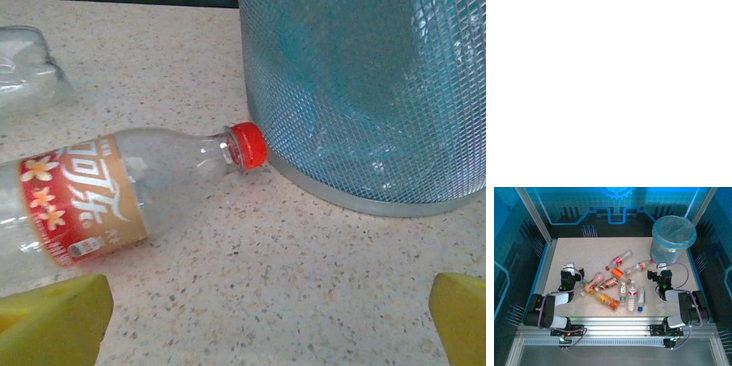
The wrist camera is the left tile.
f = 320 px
Input: Determine whether the bin at (387, 77) is positioned to the right of the gripper in the frame.
Output: Yes.
Input: Determine whether the red-capped bottle at (124, 196) is positioned to the right of the gripper in the frame.
Output: No.
Input: Work out how far the red-capped bottle at (124, 196) is from the camera's viewpoint. In inches, please. Tell me briefly.
Output: Around 6.2 inches.
